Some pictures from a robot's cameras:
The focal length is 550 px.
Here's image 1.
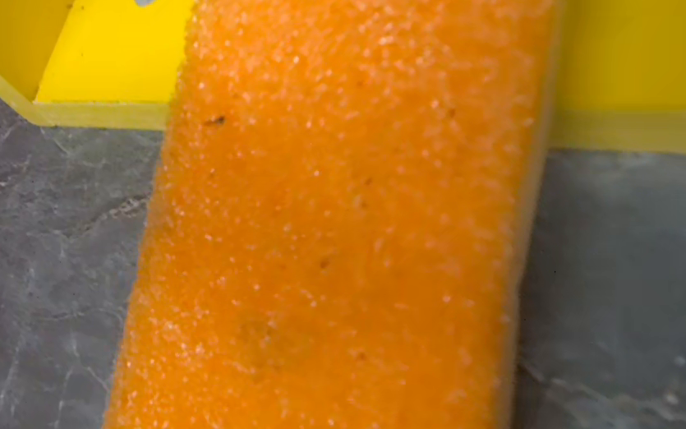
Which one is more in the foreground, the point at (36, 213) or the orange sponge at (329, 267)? the orange sponge at (329, 267)
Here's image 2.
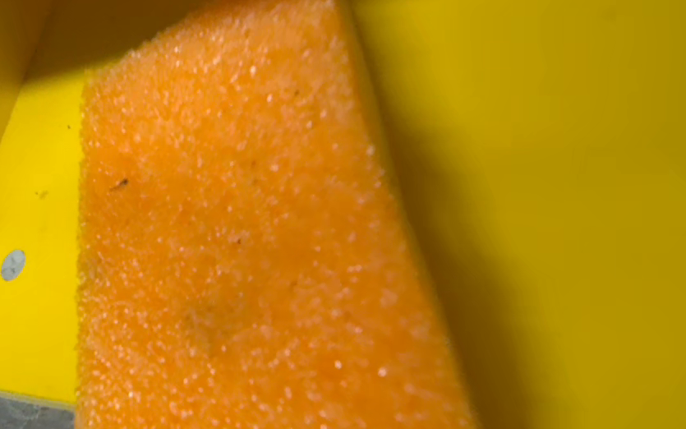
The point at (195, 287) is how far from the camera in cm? about 10.3 centimeters
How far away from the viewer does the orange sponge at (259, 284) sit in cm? about 10.0 centimeters
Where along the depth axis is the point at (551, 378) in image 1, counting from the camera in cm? about 10.7 centimeters
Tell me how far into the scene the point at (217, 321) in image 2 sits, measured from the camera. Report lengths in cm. about 9.9 centimeters
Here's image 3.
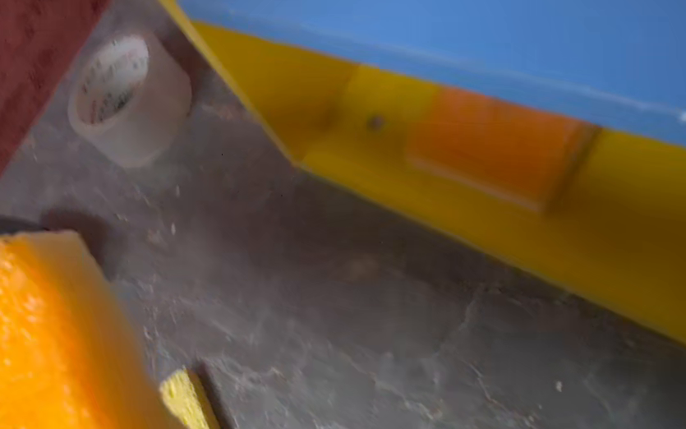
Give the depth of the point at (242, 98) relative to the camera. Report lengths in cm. about 30.2 centimeters
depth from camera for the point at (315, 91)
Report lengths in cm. about 33.9 centimeters
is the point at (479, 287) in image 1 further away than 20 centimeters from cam no
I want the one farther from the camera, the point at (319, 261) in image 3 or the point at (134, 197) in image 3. the point at (134, 197) in image 3
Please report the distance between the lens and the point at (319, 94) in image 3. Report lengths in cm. about 34.1 centimeters
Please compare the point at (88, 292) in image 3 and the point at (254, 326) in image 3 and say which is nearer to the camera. the point at (88, 292) in image 3
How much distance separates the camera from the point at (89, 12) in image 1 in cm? about 16.9 centimeters
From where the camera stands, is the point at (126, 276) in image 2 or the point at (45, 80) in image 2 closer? the point at (126, 276) in image 2
